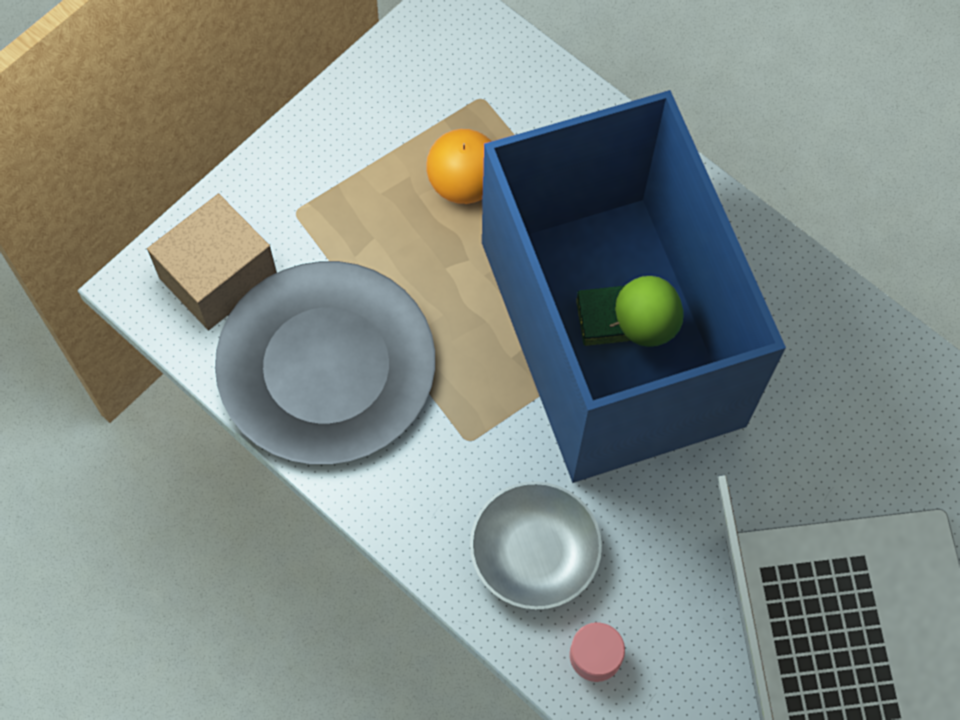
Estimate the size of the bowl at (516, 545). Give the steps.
True span ≈ 13.5 cm
Edge pixels: (470, 545), (601, 545)
Span in pixels = 601 − 470 = 131 px
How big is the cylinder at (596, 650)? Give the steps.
True span ≈ 5.7 cm
Edge pixels: (584, 677), (609, 626)
Span in pixels = √((609 − 584)² + (677 − 626)²) = 57 px
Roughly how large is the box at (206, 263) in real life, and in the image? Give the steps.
True span ≈ 11.1 cm
Edge pixels: (173, 293), (250, 226)
Span in pixels = √((250 − 173)² + (293 − 226)²) = 102 px
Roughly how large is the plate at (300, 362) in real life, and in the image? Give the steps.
True span ≈ 23.7 cm
Edge pixels: (215, 362), (434, 362)
Span in pixels = 434 − 215 = 219 px
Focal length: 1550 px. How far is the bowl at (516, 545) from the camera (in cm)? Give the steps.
Distance = focal length × true span ÷ span in pixels = 1550 × 13.5 ÷ 131 = 159.7 cm
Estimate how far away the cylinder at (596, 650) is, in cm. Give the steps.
Distance = focal length × true span ÷ span in pixels = 1550 × 5.7 ÷ 57 = 155.0 cm
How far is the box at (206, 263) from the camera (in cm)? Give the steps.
Distance = focal length × true span ÷ span in pixels = 1550 × 11.1 ÷ 102 = 168.7 cm
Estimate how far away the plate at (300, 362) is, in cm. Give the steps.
Distance = focal length × true span ÷ span in pixels = 1550 × 23.7 ÷ 219 = 167.7 cm
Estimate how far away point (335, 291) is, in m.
1.712
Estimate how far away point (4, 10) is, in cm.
267.1
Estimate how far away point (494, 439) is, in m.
1.659
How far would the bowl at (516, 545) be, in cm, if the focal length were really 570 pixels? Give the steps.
Distance = focal length × true span ÷ span in pixels = 570 × 13.5 ÷ 131 = 58.7 cm
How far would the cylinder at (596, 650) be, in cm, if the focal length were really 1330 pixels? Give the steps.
Distance = focal length × true span ÷ span in pixels = 1330 × 5.7 ÷ 57 = 133.0 cm
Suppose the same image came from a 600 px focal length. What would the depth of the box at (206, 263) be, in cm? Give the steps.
Distance = focal length × true span ÷ span in pixels = 600 × 11.1 ÷ 102 = 65.3 cm
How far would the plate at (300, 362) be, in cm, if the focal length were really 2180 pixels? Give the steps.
Distance = focal length × true span ÷ span in pixels = 2180 × 23.7 ÷ 219 = 235.9 cm
